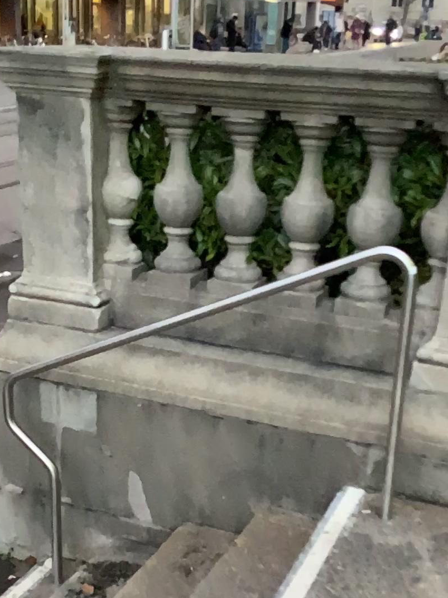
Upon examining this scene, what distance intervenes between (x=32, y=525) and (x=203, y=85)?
1.98 metres

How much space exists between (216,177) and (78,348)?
864 mm

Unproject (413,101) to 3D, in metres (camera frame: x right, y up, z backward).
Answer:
(0.63, 0.65, -3.01)

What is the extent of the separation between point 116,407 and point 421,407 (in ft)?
3.96

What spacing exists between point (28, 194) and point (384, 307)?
4.91ft

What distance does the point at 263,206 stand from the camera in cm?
344

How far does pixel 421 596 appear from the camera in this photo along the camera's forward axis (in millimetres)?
2487

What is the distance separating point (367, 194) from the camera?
3.23m

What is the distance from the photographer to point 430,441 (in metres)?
3.07

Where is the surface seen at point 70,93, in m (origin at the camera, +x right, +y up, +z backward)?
(-0.58, 0.77, -3.43)

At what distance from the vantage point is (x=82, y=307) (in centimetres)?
360

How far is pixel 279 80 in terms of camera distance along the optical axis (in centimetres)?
316

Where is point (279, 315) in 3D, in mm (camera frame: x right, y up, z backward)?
(214, -64, -3409)

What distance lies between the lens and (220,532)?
3.37 meters

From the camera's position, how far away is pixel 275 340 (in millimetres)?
3397

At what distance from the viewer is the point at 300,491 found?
3.28 meters
